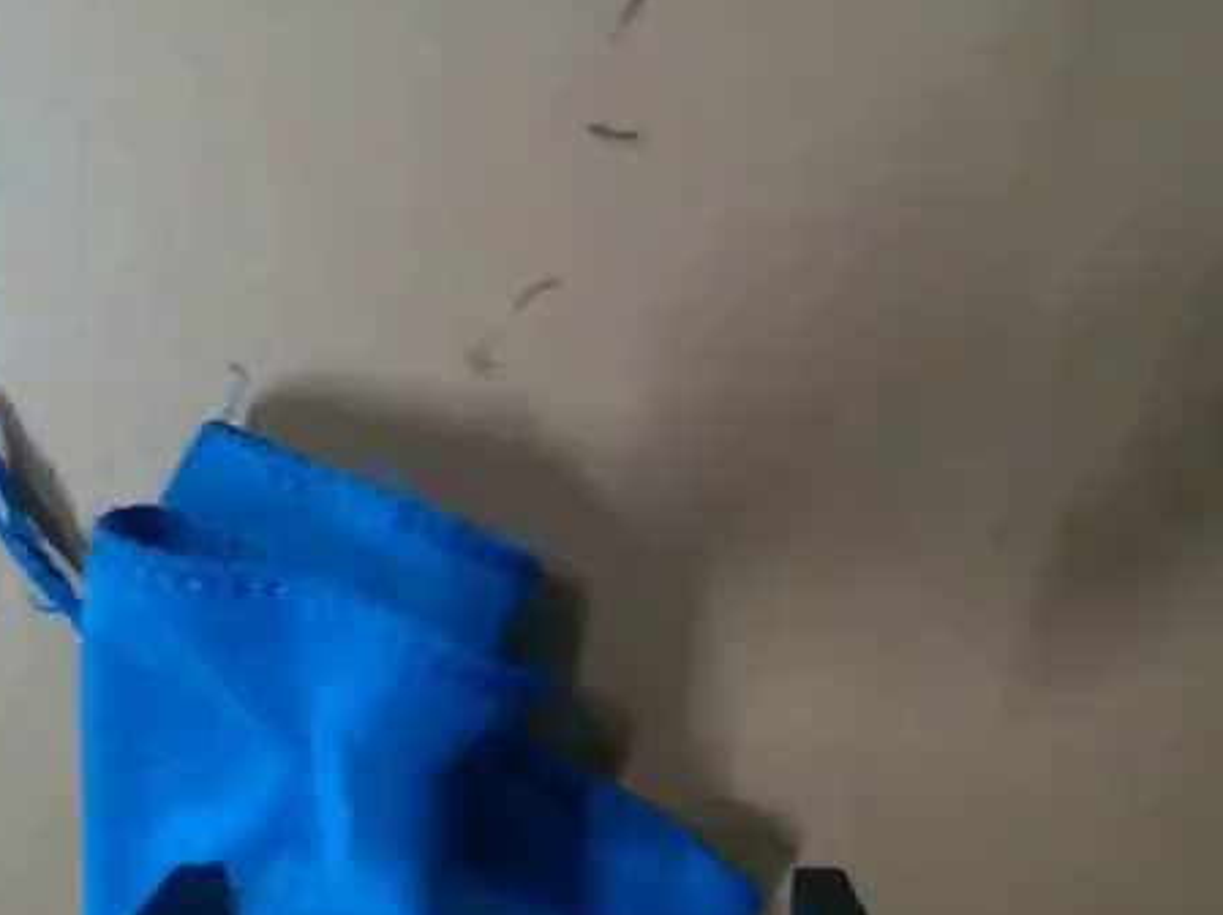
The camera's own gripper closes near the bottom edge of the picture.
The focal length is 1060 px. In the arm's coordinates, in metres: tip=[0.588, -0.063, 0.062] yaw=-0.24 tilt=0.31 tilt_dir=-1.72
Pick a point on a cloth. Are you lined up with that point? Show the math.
Cloth: pixel (344, 810)
Spot straight below the gripper: (524, 677)
Offset right in the image ≈ -0.027 m
Offset up in the image ≈ 0.004 m
Image right, in the arm's axes = (cos(yaw), sin(yaw)) = (cos(-0.24), sin(-0.24)) = (0.971, -0.238)
Image up, in the arm's axes = (-sin(yaw), cos(yaw)) = (0.238, 0.971)
Move = offset right · image right + offset up · image up = -0.027 · (0.971, -0.238) + 0.004 · (0.238, 0.971) = (-0.025, 0.010) m
Target = tip + move = (0.588, -0.063) + (-0.025, 0.010) = (0.563, -0.053) m
Distance to move = √((-0.025)² + 0.010²) = 0.027 m
Lined up (within 0.02 m)? 0.027 ≥ 0.02, so no
